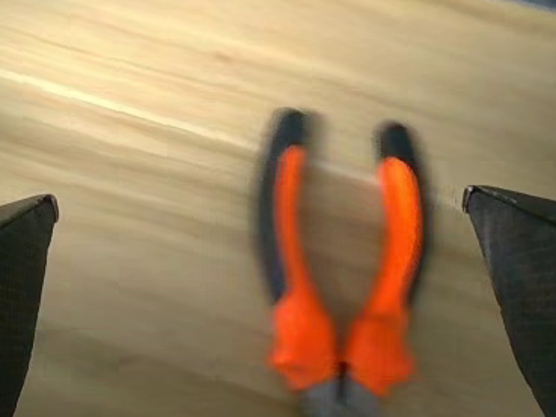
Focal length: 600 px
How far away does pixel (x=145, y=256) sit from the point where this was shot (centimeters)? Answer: 20.4 cm
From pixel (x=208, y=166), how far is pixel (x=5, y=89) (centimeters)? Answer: 8.4 cm
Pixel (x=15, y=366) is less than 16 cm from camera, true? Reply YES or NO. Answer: YES
